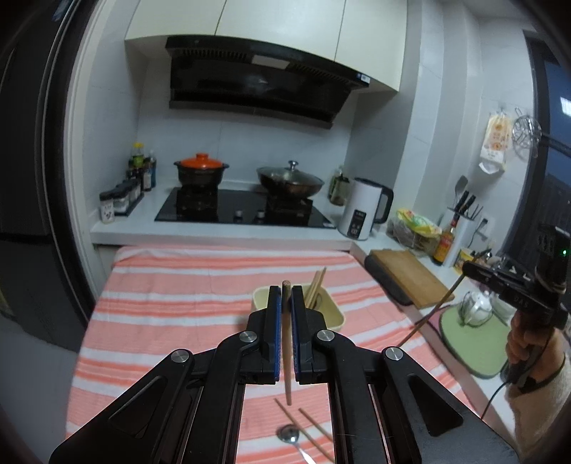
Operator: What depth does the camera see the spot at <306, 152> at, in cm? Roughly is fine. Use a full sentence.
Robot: The camera is separated from the spot at <306, 152> by 129cm.
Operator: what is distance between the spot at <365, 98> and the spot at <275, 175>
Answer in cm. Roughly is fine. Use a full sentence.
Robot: Going straight from the spot at <365, 98> to the spot at <275, 175> covers 79cm.
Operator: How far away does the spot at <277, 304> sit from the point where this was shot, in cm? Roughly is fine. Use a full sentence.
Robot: By my estimate, the spot at <277, 304> is 11cm from the camera.
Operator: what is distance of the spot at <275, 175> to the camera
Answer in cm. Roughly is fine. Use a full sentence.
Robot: The picture puts the spot at <275, 175> at a depth of 95cm.
